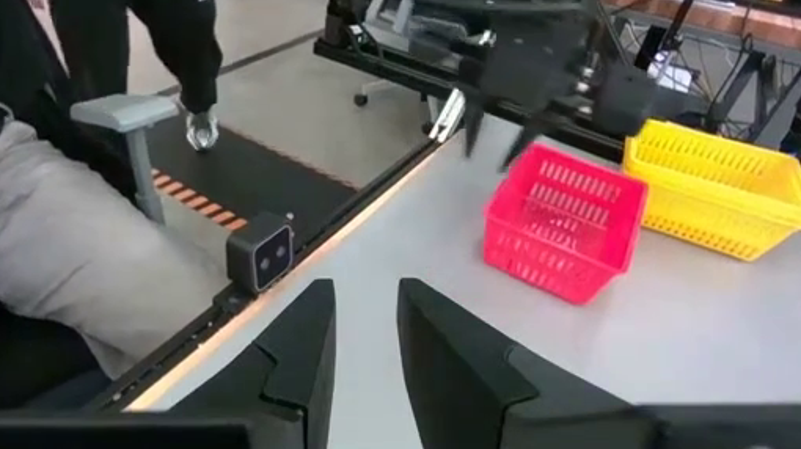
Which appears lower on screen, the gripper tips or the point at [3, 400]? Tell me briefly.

The point at [3, 400] is lower in the image.

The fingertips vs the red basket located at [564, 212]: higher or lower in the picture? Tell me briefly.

In the picture, the fingertips appear lower than the red basket located at [564, 212].

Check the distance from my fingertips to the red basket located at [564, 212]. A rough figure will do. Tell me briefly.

Something like 45 cm.

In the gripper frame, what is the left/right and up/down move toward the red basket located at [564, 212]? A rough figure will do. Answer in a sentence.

Shift 22 cm to the right and 11 cm down.

